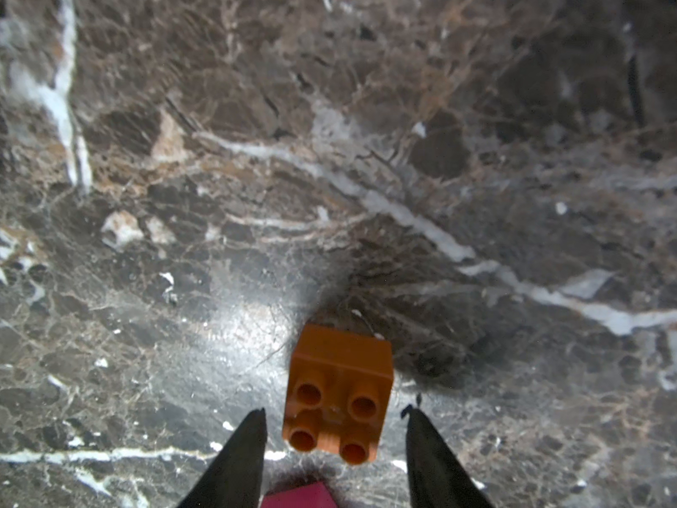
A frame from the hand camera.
Q: Which has the lower depth value, the point at <25, 433> or the orange brick at pixel <342, 365>?
A: orange brick at pixel <342, 365>
Q: Please compute the straight-line distance between the point at <194, 398> and the orange brick at pixel <342, 365>. [m] A rough figure will do. Digits only.
A: 0.08
Q: depth check: the point at <24, 432> vs the point at <632, 174>, which is farther
A: point at <24, 432>
Q: Along the viewing direction, how far away is the point at <112, 406> in m? A rough figure will do. Digits only.
A: 0.13
Q: Please compute the straight-line distance between the point at <452, 225> and the point at <98, 227>. [m] A rough figure will do. Digits only.
A: 0.12
Q: In terms of distance from the camera, by what margin does the point at <194, 398> exceed the point at <452, 225> in m? A rough figure will do. Digits only.
A: 0.03
